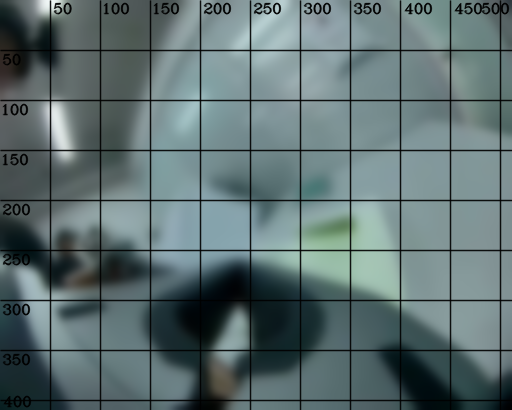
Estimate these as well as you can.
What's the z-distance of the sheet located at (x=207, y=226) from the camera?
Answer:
30.0 cm
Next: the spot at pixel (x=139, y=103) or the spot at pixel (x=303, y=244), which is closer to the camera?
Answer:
the spot at pixel (x=303, y=244)
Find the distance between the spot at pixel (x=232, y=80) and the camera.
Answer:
91.5 cm
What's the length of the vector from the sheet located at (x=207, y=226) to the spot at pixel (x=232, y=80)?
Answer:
119.4 cm
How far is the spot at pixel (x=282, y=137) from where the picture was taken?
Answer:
97.9 cm
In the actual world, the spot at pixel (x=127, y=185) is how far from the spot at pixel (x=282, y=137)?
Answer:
386.9 cm
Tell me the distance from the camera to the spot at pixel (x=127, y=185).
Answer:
287.7 cm
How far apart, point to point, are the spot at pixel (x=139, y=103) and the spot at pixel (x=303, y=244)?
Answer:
277.0 cm
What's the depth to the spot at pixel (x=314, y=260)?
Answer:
35.8 cm
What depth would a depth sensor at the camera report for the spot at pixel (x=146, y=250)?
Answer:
287.3 cm
